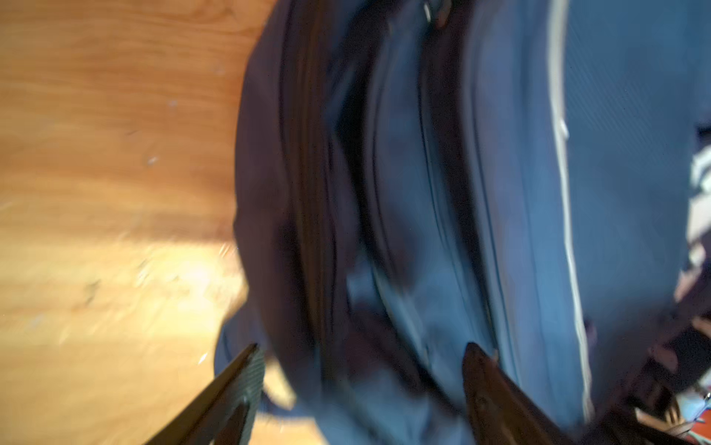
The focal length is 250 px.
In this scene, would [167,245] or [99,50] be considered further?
[167,245]

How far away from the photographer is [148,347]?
0.418 feet

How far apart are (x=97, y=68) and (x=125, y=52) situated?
1.1cm

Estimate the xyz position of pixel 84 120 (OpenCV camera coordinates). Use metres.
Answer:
(-0.107, -0.034, 0.096)

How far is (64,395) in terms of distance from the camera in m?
0.121

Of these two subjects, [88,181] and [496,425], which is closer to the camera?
[496,425]

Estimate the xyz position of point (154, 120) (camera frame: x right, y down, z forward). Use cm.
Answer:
(-8.5, -3.6, 10.3)

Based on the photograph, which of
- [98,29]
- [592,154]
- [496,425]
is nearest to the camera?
[496,425]

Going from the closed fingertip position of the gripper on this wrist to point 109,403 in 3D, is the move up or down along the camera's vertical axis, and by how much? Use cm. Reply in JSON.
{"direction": "down", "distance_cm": 4.0}

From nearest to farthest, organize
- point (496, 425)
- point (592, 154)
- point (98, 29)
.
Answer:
point (496, 425)
point (98, 29)
point (592, 154)

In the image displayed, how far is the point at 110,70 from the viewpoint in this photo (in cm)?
9.4

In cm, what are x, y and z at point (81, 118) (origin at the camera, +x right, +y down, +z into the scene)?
(-10.7, -3.4, 9.6)

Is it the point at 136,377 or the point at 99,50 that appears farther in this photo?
the point at 136,377

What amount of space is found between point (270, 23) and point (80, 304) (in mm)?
144

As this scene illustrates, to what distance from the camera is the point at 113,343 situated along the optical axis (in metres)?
0.121

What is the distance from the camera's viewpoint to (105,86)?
3.75 inches

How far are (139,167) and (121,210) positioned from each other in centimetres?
2.0

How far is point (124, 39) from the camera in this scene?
0.093 metres

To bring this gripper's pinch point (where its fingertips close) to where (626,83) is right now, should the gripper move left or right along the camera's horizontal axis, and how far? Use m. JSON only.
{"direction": "right", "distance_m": 0.114}

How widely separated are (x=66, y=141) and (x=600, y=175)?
0.226m

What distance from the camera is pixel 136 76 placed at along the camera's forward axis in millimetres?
97

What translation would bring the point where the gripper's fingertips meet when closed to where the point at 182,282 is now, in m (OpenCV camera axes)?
(-0.088, -0.020, 0.029)

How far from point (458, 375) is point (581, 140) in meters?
0.125

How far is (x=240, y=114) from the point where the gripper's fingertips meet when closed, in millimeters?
108

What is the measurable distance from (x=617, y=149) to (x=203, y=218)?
194mm

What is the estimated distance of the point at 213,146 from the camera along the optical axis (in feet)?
0.366

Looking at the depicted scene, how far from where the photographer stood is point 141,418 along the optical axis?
0.137 metres
